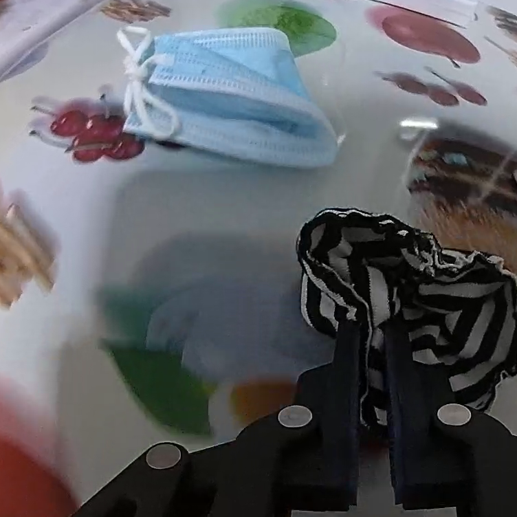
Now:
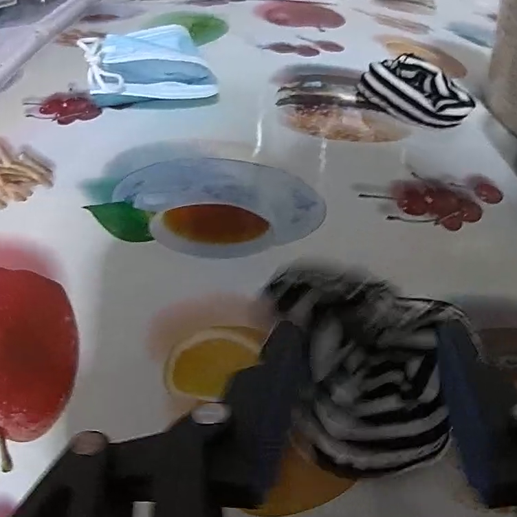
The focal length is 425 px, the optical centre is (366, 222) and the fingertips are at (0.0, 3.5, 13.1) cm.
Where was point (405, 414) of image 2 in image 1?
out of view
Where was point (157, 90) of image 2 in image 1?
[233, 138]
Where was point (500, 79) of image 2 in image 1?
out of view
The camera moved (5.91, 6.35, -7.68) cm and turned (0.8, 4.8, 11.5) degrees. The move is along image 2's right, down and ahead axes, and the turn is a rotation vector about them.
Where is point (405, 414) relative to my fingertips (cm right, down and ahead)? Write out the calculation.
In image 1: out of view, so can't triangulate
Depth by eye ≈ 13.1 cm
Right of the camera ≈ 1.3 cm
Down from the camera ≈ 6.4 cm
From the fingertips = (right, down, depth) - fingertips = (1.3, 6.4, 13.1) - (0.0, 3.5, 13.1) = (1.3, 2.9, 0.0) cm
Would the fingertips close on that exact spot? no
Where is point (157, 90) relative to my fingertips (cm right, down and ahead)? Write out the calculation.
In image 1: (233, 138)
Lens distortion: too large to triangulate
Depth by eye ≈ 23.0 cm
Right of the camera ≈ -12.9 cm
Down from the camera ≈ -8.2 cm
From the fingertips = (right, down, depth) - fingertips = (-12.9, -8.2, 23.0) - (0.0, 3.5, 13.1) = (-12.9, -11.7, 9.9) cm
Would the fingertips close on that exact spot? no
